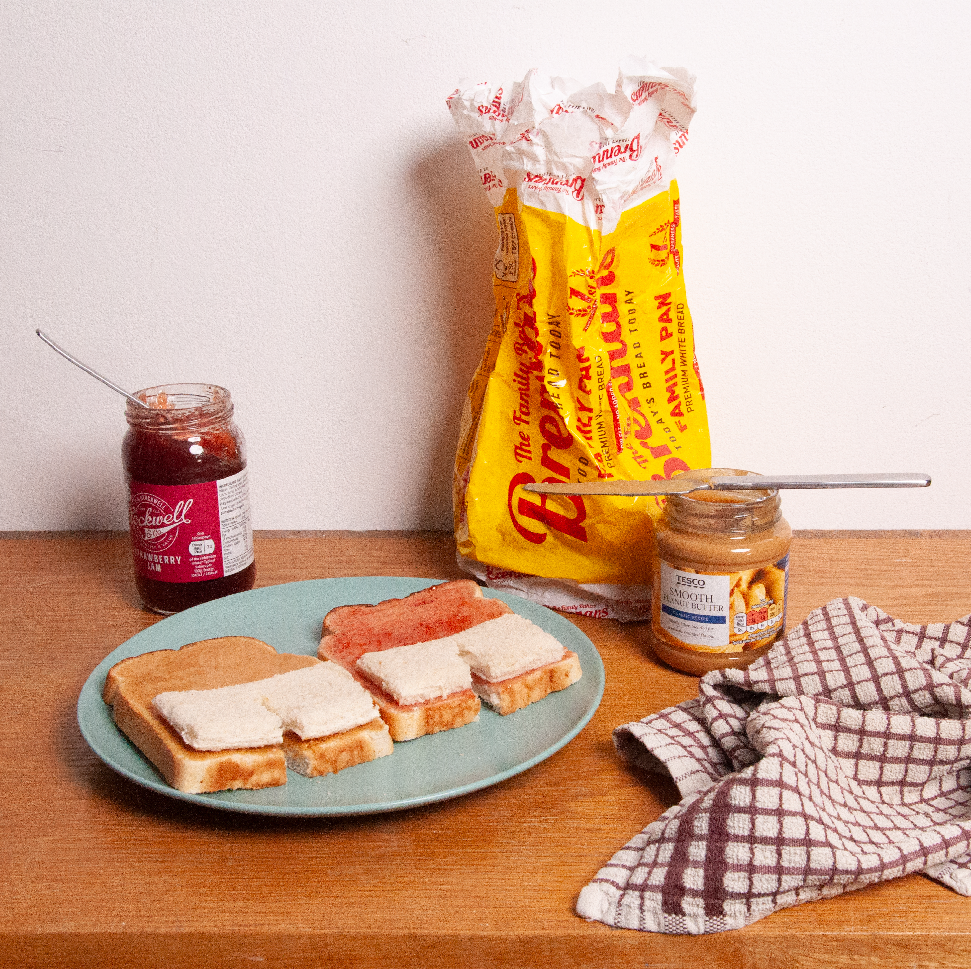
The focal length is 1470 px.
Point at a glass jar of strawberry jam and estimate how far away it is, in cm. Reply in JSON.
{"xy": [187, 496], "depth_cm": 82.8}
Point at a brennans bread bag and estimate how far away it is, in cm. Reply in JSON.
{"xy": [580, 334], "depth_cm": 82.2}
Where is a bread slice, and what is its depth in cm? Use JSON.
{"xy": [215, 674], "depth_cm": 74.8}
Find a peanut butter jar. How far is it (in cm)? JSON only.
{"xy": [719, 577], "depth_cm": 76.0}
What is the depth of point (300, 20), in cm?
89.3
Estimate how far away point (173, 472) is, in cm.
82.9
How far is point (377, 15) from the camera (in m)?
0.891
